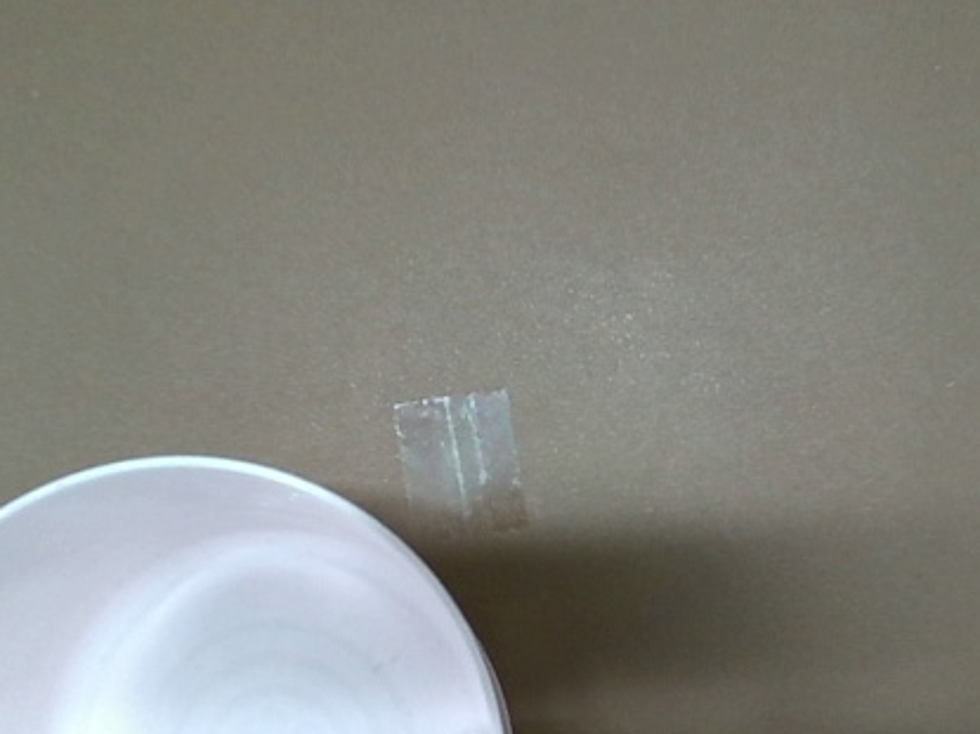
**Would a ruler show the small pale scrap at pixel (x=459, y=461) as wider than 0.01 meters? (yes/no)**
yes

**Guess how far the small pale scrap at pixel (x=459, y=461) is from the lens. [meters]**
Measured from the camera, the small pale scrap at pixel (x=459, y=461) is 0.189 meters away.

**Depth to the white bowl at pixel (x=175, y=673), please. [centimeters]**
The estimated depth of the white bowl at pixel (x=175, y=673) from the camera is 19.1 centimeters.

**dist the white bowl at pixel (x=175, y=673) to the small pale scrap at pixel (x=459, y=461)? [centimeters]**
As the crow flies, the white bowl at pixel (x=175, y=673) to the small pale scrap at pixel (x=459, y=461) is 7.5 centimeters.

